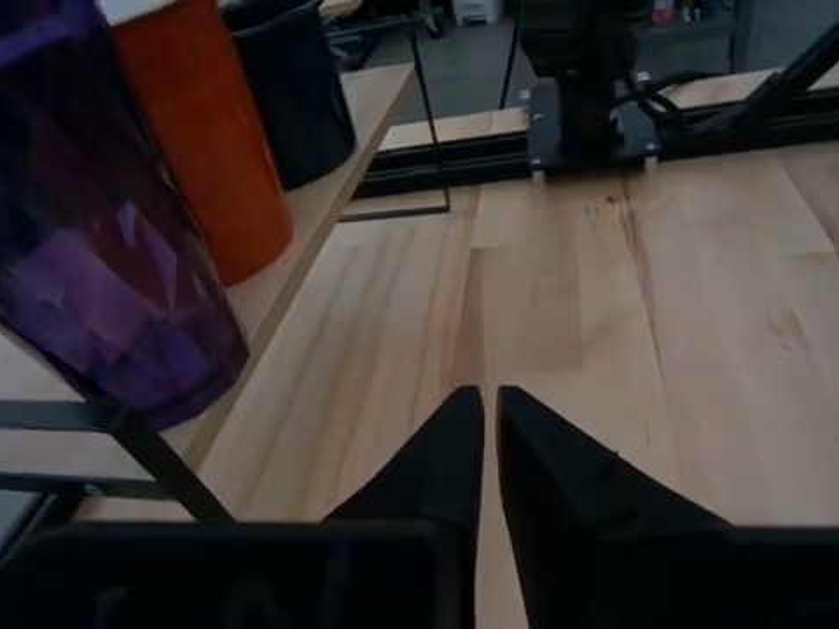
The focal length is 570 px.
Depth to the purple tumbler @ (x=35, y=208), please. Answer in mm.
=> 159
To get the purple tumbler @ (x=35, y=208) straight ahead of the gripper, up or down in its camera view?
=> up
How far should the hand move laterally to line up with the purple tumbler @ (x=35, y=208) in mm? Positive means right.
=> -127
